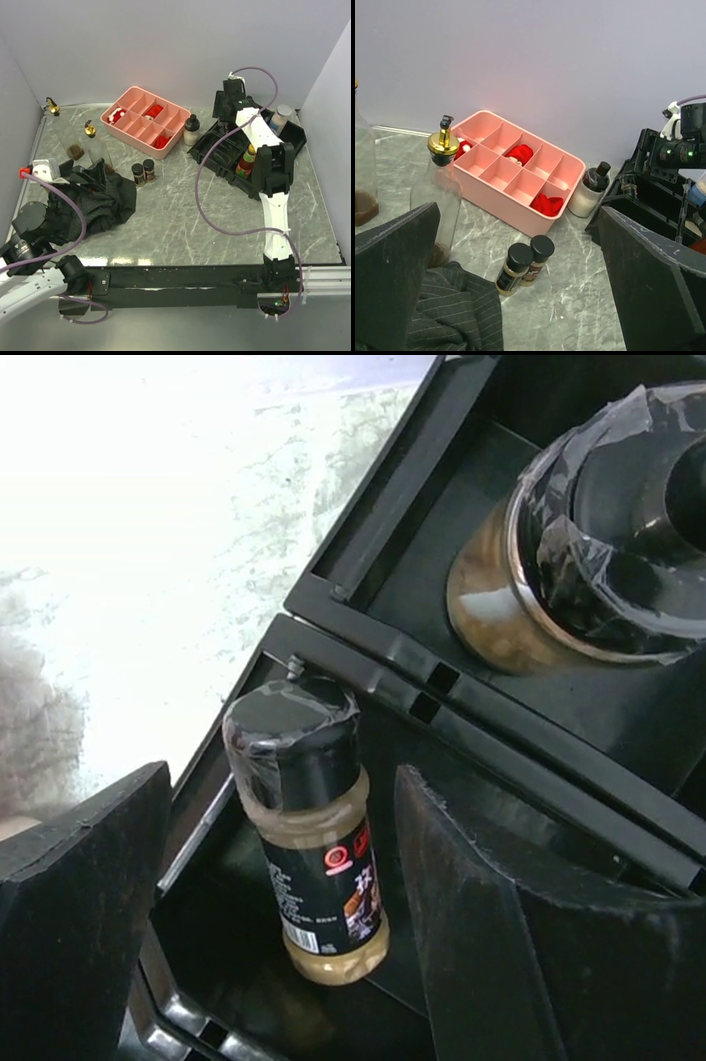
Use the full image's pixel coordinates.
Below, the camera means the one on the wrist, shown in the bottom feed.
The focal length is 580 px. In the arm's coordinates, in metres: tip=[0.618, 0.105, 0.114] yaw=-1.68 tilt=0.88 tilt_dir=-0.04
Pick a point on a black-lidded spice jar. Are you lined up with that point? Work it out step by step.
Black-lidded spice jar: at (311, 841)
Spot straight below the gripper: (284, 771)
Error right in the image ≈ 0.006 m
Error up in the image ≈ -0.022 m
Image right, in the arm's axes = (cos(yaw), sin(yaw)) = (cos(-1.68), sin(-1.68)) = (-0.109, -0.994)
Image up, in the arm's axes = (-sin(yaw), cos(yaw)) = (0.994, -0.109)
Move = error right * image right + error up * image up = 0.006 * (-0.109, -0.994) + (-0.022) * (0.994, -0.109) = (-0.023, -0.004) m
Goal = tip + move = (0.618, 0.105) + (-0.023, -0.004) = (0.595, 0.101) m
Length of the move = sqrt((-0.023)^2 + (-0.004)^2) = 0.023 m
Lined up (within 0.02 m)? 0.023 >= 0.02, so no
